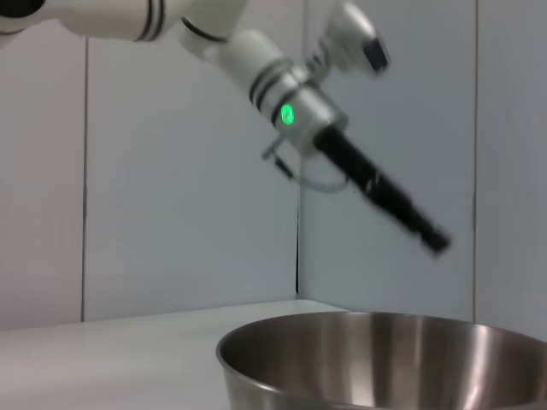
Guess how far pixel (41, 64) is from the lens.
741mm.
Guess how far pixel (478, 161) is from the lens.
724mm.
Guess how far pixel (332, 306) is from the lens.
917mm.
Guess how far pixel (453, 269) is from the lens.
761mm.
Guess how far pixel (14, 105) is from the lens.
728mm.
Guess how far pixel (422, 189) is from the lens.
794mm.
